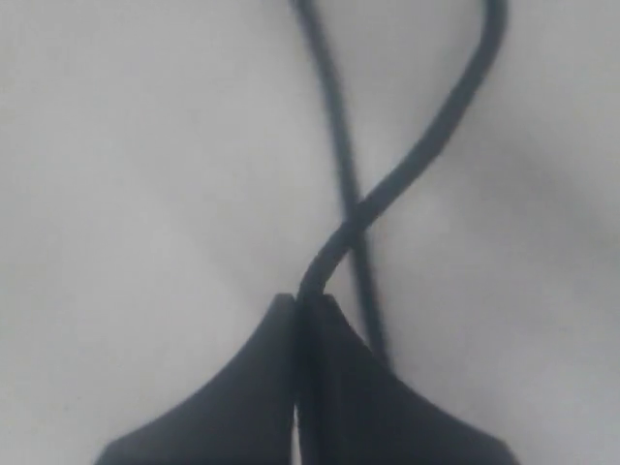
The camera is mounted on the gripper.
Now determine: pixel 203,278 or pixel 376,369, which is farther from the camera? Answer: pixel 203,278
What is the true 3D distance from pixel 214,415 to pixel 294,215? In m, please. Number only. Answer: 0.120
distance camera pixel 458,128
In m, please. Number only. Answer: 0.160
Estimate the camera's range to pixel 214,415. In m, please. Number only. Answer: 0.064
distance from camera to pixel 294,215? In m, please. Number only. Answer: 0.181
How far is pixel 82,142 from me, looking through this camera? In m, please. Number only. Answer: 0.212
